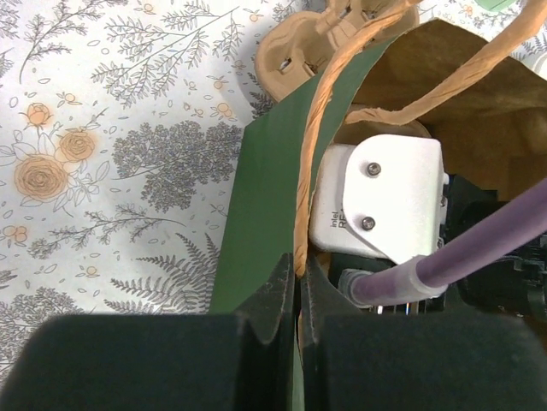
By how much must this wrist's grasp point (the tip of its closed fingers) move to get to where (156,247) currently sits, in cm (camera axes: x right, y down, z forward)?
(-12.4, 2.0, 22.0)

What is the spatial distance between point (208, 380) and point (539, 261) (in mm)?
159

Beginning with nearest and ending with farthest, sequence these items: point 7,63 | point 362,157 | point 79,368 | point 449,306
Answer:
point 79,368, point 362,157, point 449,306, point 7,63

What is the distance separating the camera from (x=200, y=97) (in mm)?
387

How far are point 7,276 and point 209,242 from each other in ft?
0.564

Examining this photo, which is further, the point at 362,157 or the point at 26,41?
the point at 26,41

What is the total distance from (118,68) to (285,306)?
0.350m

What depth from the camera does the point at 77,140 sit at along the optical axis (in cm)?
35.2

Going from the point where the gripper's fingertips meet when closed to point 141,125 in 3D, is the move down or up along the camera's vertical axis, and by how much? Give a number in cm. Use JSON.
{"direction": "up", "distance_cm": 9.8}

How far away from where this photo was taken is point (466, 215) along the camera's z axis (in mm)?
173

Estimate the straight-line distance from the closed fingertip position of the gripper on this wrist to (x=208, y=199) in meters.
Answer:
0.251

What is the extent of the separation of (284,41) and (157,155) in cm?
16.9

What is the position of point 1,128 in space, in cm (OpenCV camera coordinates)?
(-23.2, -6.6, 33.5)

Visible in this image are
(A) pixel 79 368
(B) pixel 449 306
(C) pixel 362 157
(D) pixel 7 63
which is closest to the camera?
(A) pixel 79 368

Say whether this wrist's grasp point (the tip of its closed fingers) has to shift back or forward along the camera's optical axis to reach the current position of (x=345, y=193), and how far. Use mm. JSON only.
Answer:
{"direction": "back", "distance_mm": 19}

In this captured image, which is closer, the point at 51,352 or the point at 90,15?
the point at 51,352

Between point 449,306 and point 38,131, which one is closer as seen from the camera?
point 449,306

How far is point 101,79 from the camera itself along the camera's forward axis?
0.360 meters

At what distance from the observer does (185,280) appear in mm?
376

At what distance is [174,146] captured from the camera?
377mm

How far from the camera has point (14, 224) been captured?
335 millimetres

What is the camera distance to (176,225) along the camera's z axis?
37.5 cm

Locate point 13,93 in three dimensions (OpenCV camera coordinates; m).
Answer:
(-0.225, -0.097, 0.339)

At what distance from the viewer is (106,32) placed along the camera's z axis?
0.362 meters

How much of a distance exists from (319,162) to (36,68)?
0.327 m

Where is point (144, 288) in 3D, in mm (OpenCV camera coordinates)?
(-123, 80, 364)

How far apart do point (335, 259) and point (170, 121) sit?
0.293 metres
